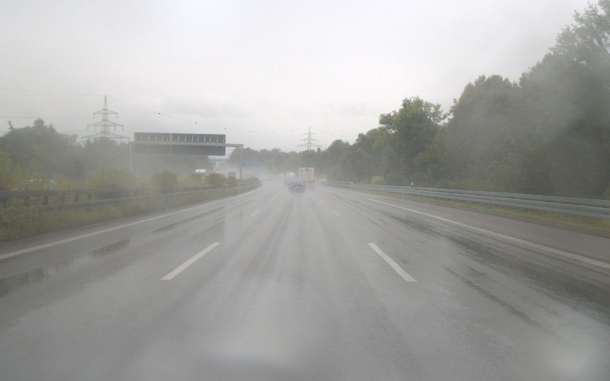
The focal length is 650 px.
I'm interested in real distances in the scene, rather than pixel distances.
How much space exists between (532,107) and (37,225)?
42.7 meters

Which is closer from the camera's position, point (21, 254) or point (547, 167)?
point (21, 254)

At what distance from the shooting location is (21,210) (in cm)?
1659

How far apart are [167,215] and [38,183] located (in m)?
10.4

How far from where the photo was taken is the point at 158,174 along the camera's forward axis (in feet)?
119

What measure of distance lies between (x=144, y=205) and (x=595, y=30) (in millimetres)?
25904

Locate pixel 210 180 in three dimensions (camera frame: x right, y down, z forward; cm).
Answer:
(-842, -82, 5758)

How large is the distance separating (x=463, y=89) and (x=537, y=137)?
39.6 m

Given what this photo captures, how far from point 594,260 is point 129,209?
18.8 m

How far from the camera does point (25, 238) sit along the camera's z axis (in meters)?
16.4

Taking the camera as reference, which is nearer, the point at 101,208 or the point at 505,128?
the point at 101,208

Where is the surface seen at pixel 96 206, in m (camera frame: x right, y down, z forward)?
(-7.38, 0.54, 23.08)

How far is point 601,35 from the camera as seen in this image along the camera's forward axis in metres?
35.6

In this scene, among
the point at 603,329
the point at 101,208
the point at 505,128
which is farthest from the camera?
the point at 505,128

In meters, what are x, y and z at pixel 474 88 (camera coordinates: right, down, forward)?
(20.56, -11.76, 77.67)

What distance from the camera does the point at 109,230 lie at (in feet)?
65.5

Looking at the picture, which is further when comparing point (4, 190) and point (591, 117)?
point (591, 117)

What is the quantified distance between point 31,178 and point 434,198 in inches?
1206

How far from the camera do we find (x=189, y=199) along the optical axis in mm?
41102

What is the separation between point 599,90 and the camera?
37.5 meters

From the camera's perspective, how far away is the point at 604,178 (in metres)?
36.8

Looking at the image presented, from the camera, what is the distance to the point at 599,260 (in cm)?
1243

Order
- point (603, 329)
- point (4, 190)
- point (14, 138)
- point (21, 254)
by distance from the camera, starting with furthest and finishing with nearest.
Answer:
point (14, 138)
point (4, 190)
point (21, 254)
point (603, 329)
